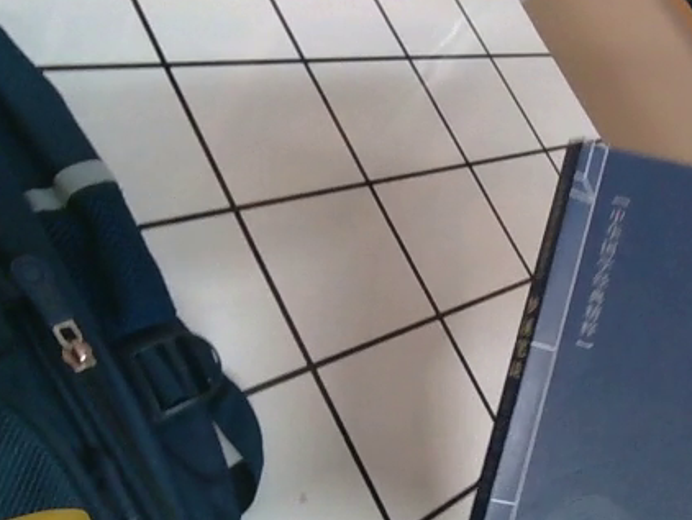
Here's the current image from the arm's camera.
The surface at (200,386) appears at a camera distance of 27.2cm.
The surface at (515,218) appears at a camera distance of 49.0cm.
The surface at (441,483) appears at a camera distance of 35.1cm.
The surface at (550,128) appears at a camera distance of 57.1cm.
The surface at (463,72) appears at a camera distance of 54.5cm.
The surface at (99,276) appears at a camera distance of 27.5cm.
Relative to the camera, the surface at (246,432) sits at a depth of 29.9cm.
